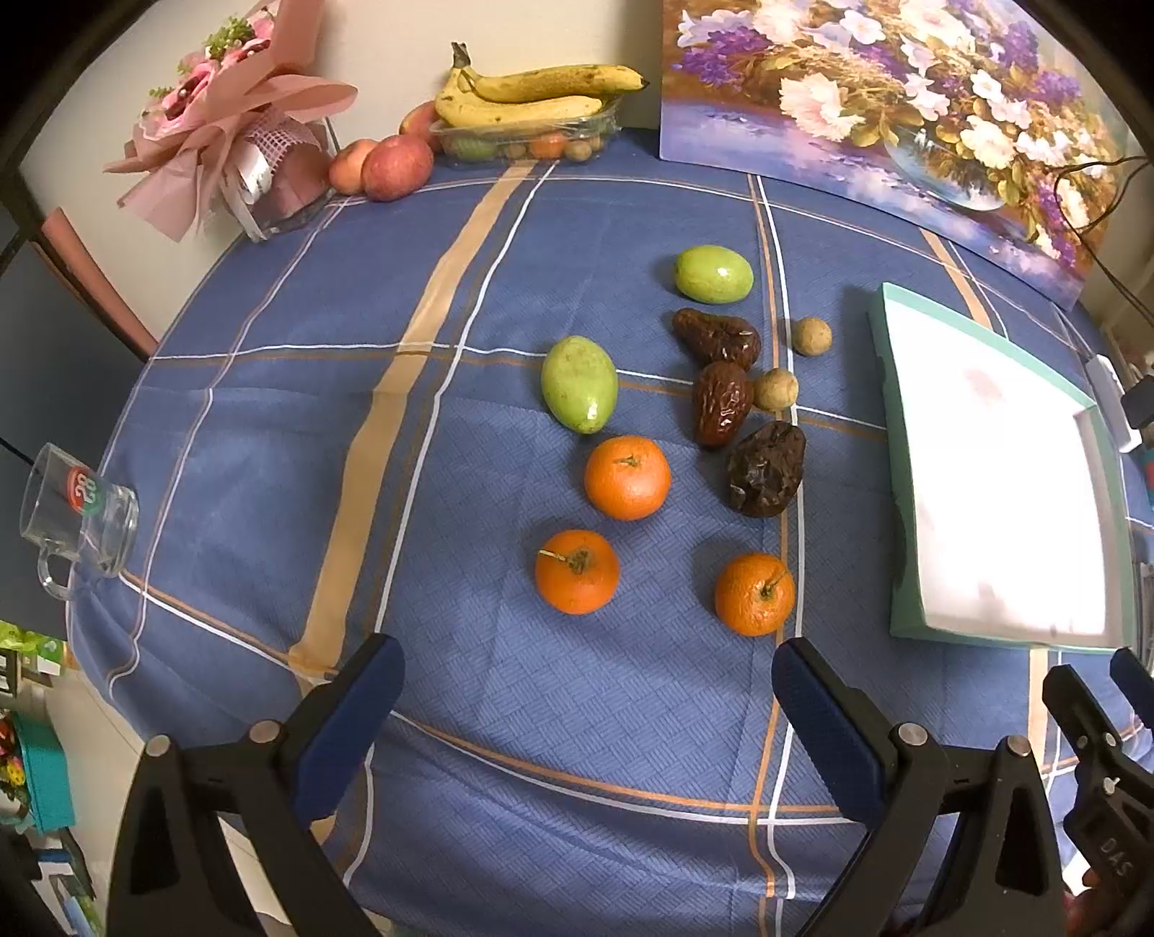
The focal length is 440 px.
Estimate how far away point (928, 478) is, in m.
0.203
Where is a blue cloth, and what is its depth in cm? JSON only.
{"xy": [562, 775], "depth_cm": 16.7}
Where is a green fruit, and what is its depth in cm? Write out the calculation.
Pixel: (578, 375)
Edges: (544, 361), (613, 407)
Span in pixels = √((613 − 544)² + (407 − 361)²) = 83 px
Actual span ≈ 4.1 cm
Depth = focal length × actual span / span in pixels = 440 × 4.1 / 83 = 21.7 cm
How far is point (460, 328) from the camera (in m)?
0.256
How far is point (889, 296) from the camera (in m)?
0.228
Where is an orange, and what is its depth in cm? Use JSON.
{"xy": [755, 593], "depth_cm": 16.7}
